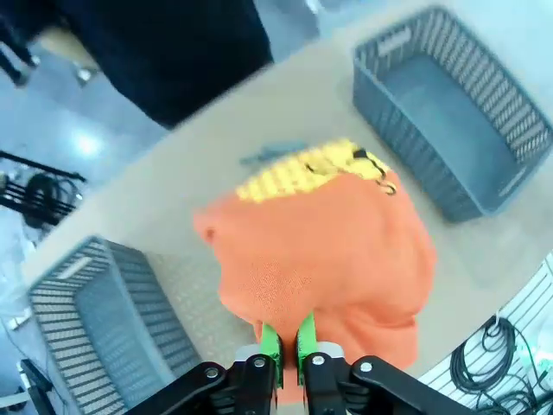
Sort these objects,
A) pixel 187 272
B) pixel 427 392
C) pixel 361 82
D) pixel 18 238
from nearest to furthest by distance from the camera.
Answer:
pixel 427 392 < pixel 361 82 < pixel 187 272 < pixel 18 238

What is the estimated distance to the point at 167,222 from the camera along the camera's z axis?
1.694 feet

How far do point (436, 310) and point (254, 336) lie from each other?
293mm

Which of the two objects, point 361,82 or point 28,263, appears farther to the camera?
point 28,263

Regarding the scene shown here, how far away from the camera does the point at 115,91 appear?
5.389 feet

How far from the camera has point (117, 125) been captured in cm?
158.5

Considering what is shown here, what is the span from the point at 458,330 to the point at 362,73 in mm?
424

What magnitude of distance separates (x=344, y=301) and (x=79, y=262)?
0.47 metres

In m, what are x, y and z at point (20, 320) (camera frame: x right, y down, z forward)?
(-1.626, 0.722, 1.423)

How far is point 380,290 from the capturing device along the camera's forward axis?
0.13 m

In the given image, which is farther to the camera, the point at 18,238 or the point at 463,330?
the point at 18,238

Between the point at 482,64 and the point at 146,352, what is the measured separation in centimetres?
75.0

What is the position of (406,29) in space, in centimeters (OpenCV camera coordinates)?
(20.9, -28.1, 41.2)

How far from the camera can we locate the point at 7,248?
1.52 metres

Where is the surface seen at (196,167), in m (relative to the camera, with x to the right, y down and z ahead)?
(-0.135, -0.069, 0.526)

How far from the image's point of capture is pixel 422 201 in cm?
46.7

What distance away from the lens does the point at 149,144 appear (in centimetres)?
152.3

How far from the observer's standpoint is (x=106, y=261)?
0.49 metres

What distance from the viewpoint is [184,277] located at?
0.49 meters

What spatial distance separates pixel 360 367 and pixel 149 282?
0.45 m

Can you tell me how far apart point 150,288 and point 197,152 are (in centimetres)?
24.3

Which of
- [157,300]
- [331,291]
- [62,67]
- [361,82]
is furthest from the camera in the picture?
[62,67]

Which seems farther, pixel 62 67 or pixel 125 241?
pixel 62 67
